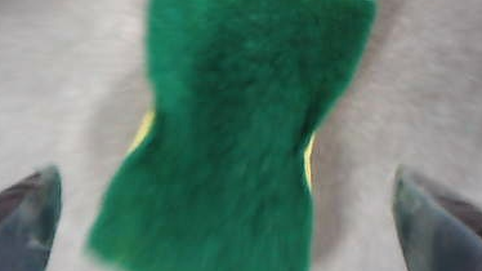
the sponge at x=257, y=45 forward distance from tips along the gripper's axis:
0.044 meters.
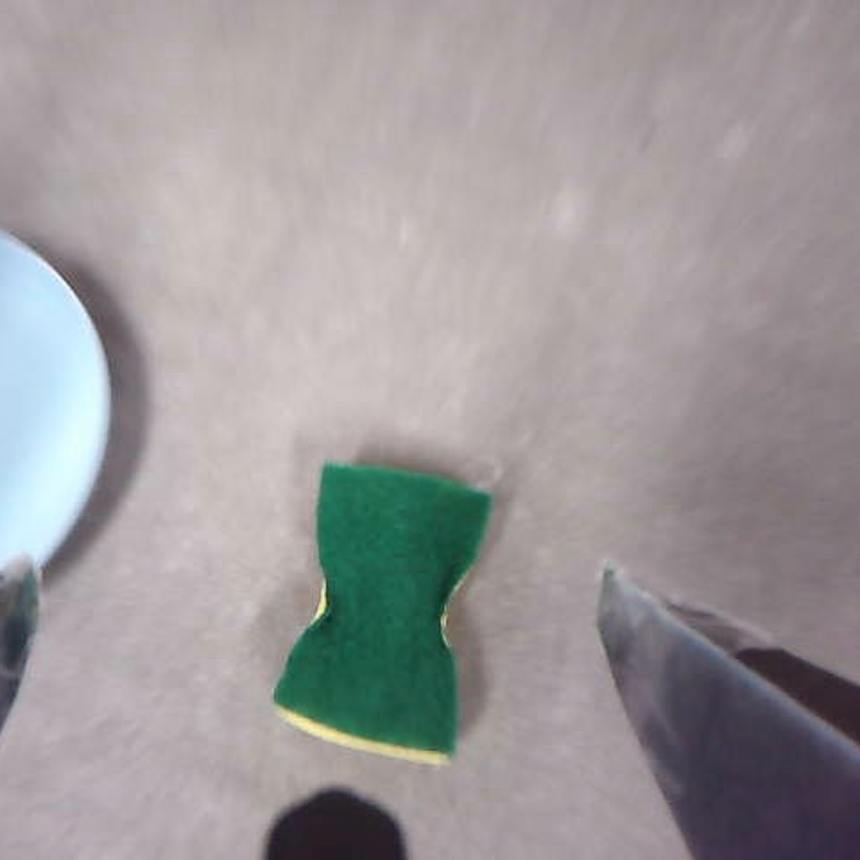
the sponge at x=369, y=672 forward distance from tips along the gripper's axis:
0.119 meters.
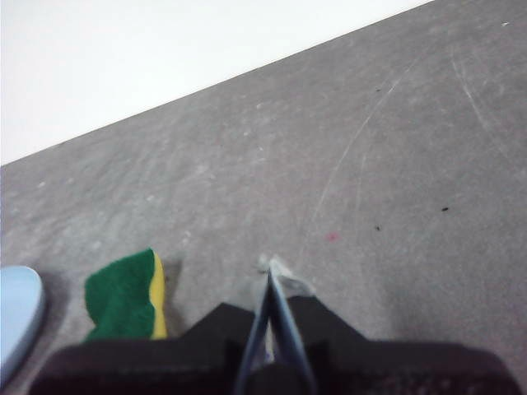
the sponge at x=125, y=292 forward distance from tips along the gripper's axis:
0.136 meters.
